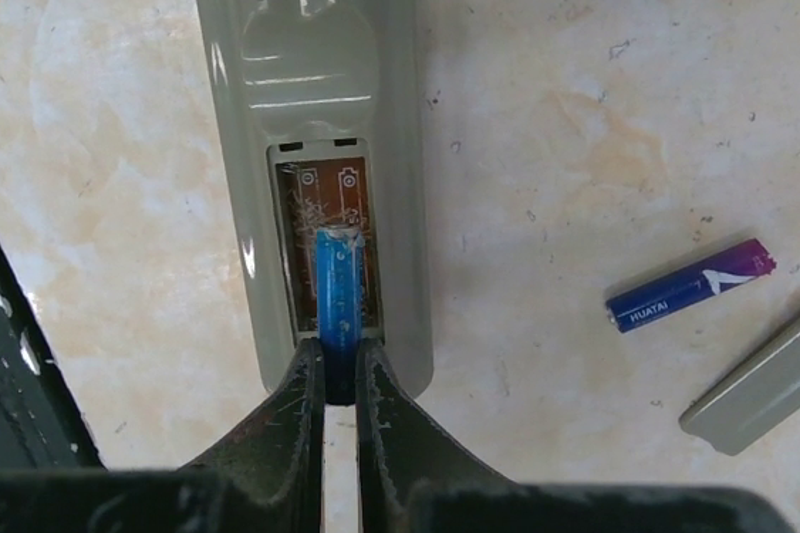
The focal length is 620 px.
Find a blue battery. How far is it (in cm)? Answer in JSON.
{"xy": [699, 282], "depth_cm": 16.7}
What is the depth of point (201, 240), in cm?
17.6
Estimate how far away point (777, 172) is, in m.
0.163
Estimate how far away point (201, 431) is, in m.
0.202
